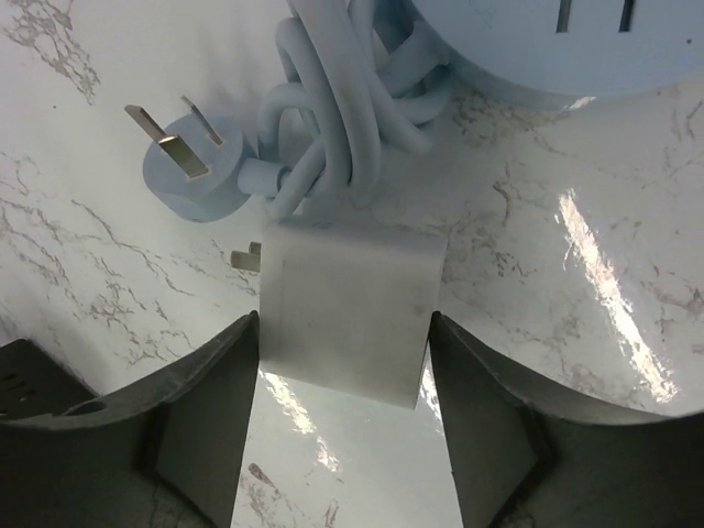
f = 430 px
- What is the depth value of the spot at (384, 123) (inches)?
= 3.9
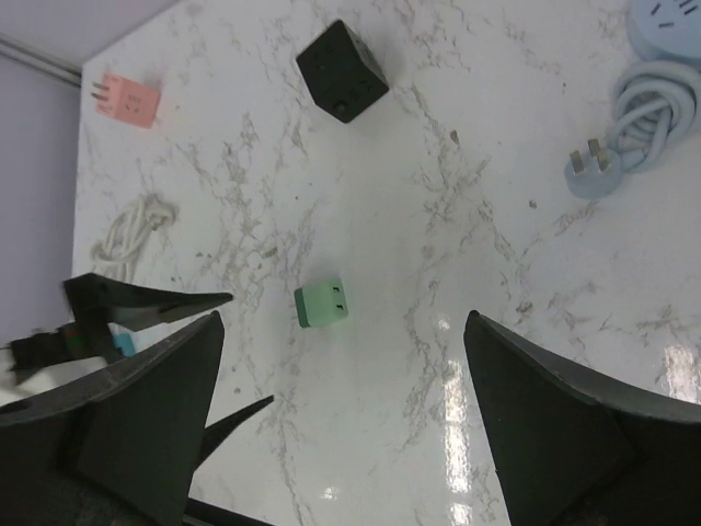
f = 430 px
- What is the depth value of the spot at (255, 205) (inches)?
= 20.3
